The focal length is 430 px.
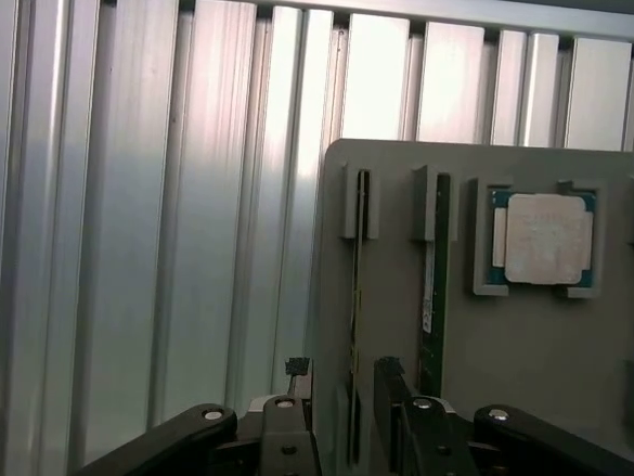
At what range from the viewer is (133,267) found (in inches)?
8.60

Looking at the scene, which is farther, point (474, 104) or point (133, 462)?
point (474, 104)

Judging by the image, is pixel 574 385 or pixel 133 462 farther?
pixel 574 385

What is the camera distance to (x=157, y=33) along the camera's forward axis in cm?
21.8

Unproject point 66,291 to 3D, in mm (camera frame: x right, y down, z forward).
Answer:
(-129, 27, 217)

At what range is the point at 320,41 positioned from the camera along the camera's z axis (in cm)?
22.1

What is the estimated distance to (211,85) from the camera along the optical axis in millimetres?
219

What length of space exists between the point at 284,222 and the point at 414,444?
5.79 inches

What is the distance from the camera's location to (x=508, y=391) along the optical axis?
0.22 m

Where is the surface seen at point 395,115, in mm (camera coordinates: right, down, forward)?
(41, -64, 222)

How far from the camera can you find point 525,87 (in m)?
0.23

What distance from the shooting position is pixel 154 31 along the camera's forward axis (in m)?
0.22

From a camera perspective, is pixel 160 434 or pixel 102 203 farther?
pixel 102 203

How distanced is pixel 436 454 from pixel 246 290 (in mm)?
151

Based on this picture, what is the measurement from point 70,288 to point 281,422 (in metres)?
0.17

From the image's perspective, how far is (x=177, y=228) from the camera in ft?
0.72

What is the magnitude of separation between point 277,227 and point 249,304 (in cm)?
4.2

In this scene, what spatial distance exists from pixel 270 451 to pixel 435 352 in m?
0.13

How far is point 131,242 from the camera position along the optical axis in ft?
0.72

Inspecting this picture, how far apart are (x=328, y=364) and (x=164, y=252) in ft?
0.33

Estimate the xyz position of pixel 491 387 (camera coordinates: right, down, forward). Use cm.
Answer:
(8.9, 7.7, 21.7)
